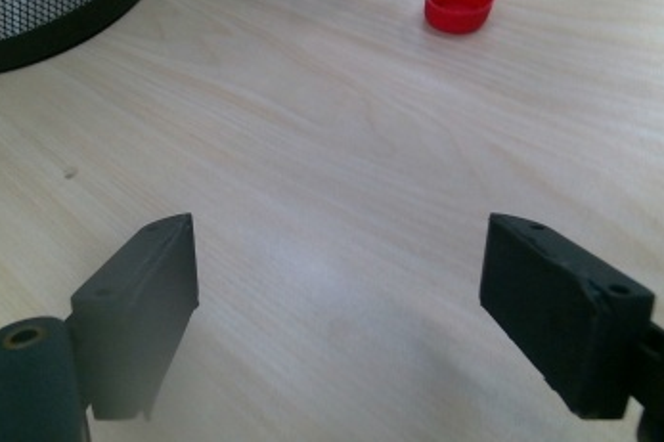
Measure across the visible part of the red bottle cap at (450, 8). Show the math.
Actual span ≈ 3.0 cm
Opposite edges: (425, 8), (490, 8)
Span in the image = 490 − 425 = 65 px
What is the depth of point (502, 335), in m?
0.128
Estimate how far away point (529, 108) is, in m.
0.176
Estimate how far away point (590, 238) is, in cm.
14.3
